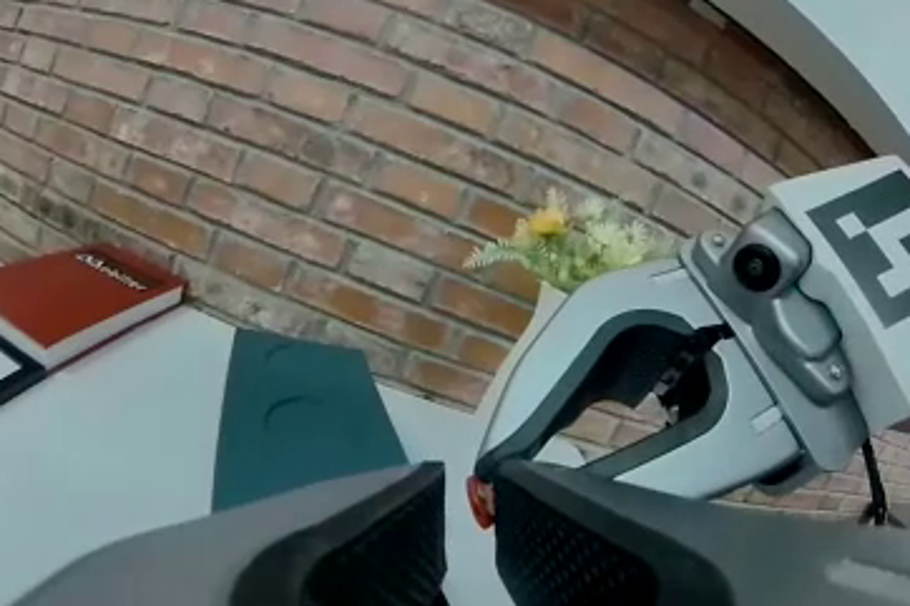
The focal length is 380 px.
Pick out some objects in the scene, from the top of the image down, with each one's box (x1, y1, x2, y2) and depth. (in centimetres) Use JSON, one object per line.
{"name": "yellow flower bouquet", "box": [465, 189, 676, 292], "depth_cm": 37.7}
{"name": "dark green folder", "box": [211, 329, 407, 510], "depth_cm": 29.9}

